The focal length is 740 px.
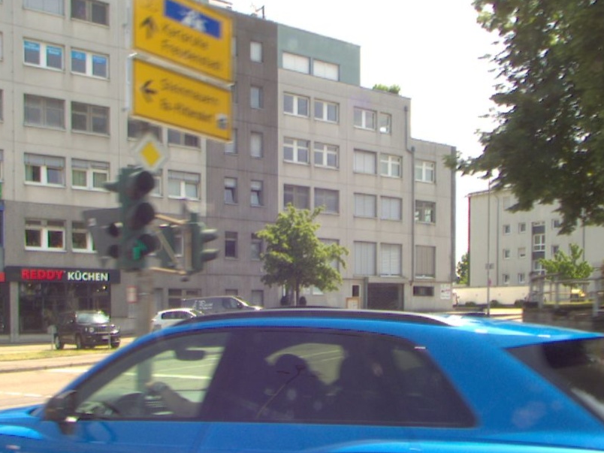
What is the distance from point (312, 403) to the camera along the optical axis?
136 inches

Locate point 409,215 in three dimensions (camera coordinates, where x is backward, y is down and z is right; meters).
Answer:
(-57.51, -0.69, 8.15)

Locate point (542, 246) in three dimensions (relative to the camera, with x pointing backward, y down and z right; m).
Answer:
(-81.52, 2.28, 25.89)

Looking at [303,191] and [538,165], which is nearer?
[538,165]

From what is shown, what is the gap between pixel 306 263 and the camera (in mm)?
41994

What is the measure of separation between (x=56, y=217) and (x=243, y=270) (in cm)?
1259

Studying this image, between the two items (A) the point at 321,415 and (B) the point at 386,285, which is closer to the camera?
(A) the point at 321,415

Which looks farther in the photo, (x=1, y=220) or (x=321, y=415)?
(x=1, y=220)

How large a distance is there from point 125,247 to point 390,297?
157ft

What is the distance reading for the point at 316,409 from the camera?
337cm

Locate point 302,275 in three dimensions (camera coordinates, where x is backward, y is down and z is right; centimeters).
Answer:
(-4255, 272, 1)

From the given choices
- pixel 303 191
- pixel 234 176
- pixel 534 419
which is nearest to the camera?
pixel 534 419

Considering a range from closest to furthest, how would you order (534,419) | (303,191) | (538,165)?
(534,419) < (538,165) < (303,191)

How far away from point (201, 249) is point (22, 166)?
32728mm

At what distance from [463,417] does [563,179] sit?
21984mm

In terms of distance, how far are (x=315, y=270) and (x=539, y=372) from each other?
39.2m

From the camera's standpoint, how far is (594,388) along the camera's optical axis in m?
2.54

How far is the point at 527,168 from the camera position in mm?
22759

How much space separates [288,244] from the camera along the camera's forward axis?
42.6m

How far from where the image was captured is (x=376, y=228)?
55.3m

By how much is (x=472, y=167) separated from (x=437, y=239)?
3686 centimetres

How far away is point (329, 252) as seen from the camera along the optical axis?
141ft

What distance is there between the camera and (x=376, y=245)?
181 feet
